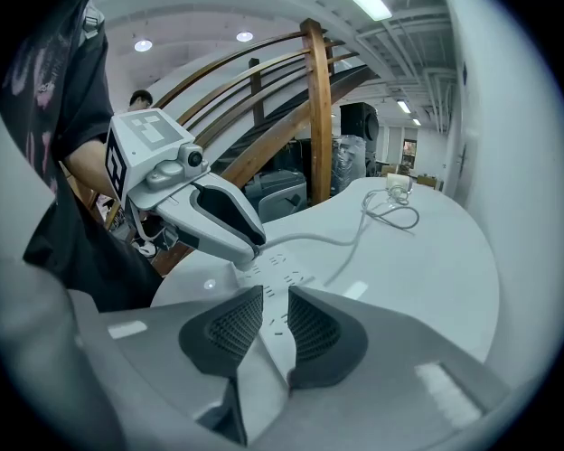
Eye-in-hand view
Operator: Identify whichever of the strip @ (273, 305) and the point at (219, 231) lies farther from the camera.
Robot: the strip @ (273, 305)
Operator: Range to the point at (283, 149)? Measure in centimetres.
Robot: about 147.8 centimetres
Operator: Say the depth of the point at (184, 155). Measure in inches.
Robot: about 4.3 inches
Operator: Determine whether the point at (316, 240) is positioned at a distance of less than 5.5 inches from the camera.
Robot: no
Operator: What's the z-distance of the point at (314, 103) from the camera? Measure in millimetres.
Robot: about 974 millimetres
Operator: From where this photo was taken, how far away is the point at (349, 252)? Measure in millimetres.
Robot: about 237 millimetres
